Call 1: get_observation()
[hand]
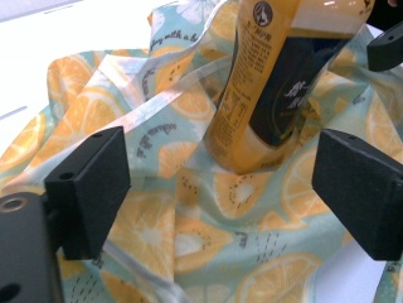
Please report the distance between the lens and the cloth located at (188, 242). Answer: about 144 mm
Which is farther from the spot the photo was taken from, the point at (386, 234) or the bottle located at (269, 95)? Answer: the bottle located at (269, 95)
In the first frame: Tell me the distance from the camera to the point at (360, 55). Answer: about 208 mm
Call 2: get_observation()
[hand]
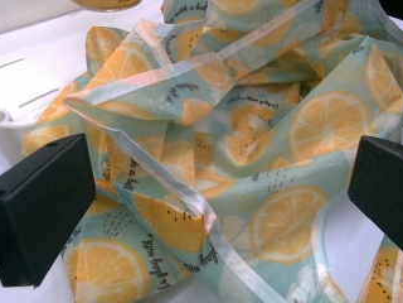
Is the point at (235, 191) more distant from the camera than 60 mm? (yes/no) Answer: yes
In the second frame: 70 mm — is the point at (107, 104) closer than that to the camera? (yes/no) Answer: no
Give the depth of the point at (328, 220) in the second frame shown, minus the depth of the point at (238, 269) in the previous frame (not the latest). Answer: 48 mm
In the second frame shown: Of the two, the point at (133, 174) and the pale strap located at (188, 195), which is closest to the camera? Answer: the pale strap located at (188, 195)
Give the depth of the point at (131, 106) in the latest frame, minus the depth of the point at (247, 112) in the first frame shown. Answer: -34 mm
